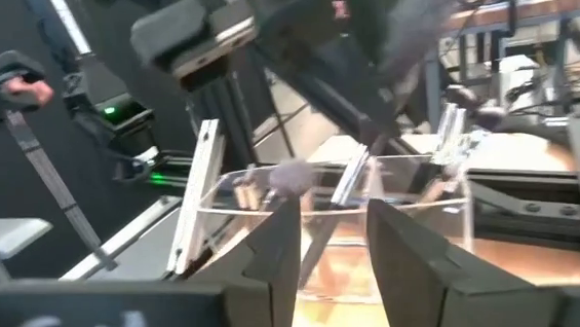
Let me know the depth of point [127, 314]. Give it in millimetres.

It's 34 millimetres away.

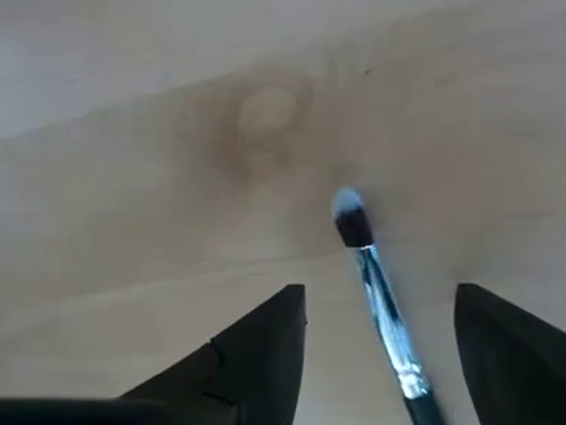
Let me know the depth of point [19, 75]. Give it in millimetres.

It's 123 millimetres away.

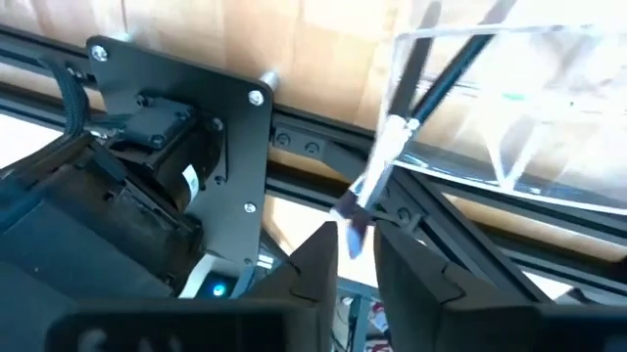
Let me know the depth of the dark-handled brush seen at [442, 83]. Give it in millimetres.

It's 122 millimetres away.

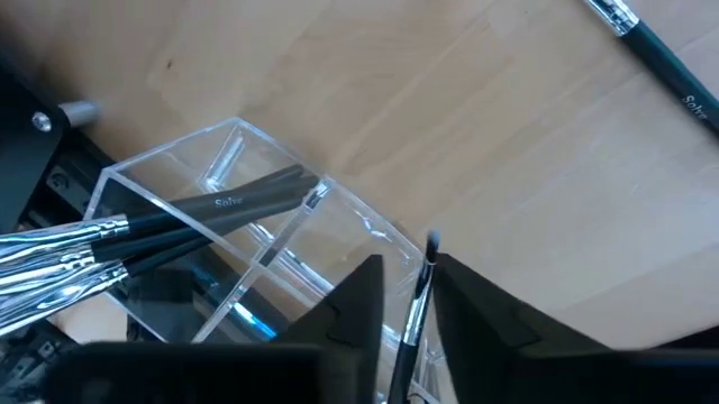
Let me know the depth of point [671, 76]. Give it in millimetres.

It's 130 millimetres away.

